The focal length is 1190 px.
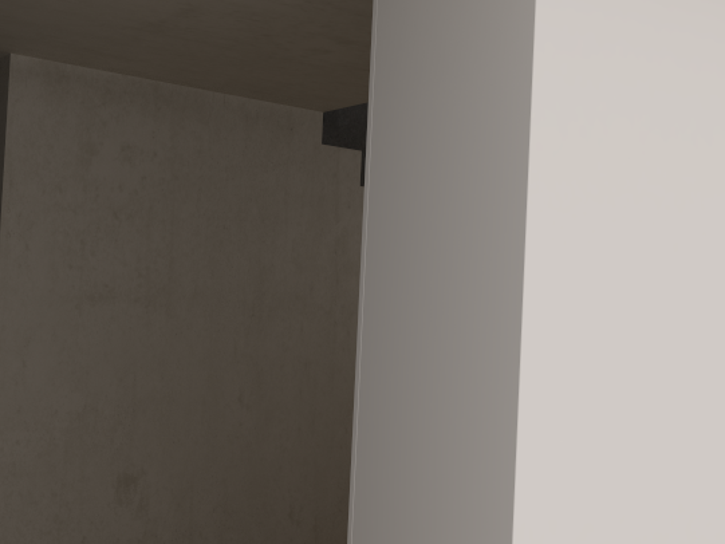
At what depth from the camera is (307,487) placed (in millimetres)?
5839

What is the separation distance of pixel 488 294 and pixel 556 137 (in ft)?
1.26

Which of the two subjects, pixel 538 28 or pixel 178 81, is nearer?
pixel 538 28

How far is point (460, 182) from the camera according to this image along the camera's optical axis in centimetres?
279

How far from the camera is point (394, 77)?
9.94 feet

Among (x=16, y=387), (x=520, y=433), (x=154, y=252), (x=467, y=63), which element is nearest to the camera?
(x=520, y=433)

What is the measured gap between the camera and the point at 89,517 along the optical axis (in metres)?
5.15

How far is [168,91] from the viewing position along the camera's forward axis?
543cm

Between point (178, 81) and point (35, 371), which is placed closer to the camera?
point (35, 371)

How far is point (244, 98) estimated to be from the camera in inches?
223

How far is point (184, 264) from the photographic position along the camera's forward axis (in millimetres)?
5455

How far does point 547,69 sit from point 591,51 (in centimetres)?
15

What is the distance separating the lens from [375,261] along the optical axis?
3033 millimetres

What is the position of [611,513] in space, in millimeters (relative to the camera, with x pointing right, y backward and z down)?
(581, -2761, 564)

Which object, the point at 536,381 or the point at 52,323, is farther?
the point at 52,323

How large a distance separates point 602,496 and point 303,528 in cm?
328

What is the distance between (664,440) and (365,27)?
2.07m

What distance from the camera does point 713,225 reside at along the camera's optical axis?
3.01 m

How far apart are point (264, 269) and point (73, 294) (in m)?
0.98

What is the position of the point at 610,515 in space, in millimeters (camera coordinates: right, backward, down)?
(577, -2757, 566)

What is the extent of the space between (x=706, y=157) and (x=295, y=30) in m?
1.90

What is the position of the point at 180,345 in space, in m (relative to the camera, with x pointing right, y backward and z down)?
(-0.84, -5.43, 0.34)

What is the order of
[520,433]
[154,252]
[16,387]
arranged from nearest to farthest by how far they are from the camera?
[520,433]
[16,387]
[154,252]
